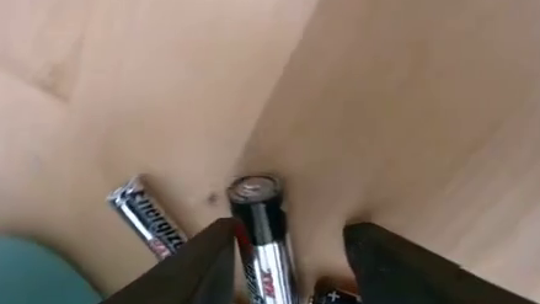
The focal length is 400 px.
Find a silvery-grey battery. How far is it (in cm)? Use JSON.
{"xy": [254, 191], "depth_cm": 9.2}
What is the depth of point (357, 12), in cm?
7.4
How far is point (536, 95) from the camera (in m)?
0.075
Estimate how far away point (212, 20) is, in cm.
7.9
